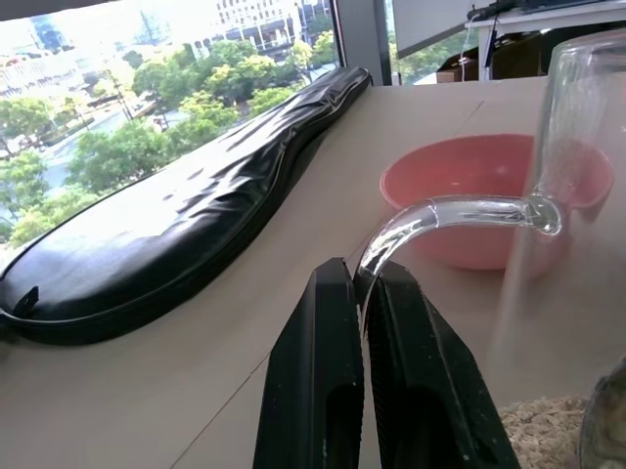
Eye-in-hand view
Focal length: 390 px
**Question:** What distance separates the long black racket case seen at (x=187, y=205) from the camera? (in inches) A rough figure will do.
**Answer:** 13

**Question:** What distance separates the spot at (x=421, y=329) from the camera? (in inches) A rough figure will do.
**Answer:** 3

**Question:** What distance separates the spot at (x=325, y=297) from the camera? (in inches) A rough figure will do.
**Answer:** 3

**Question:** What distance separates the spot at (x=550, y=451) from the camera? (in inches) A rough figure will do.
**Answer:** 5

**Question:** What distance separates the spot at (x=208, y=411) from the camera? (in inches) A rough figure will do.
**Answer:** 8

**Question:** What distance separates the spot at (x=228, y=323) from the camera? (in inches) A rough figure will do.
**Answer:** 10

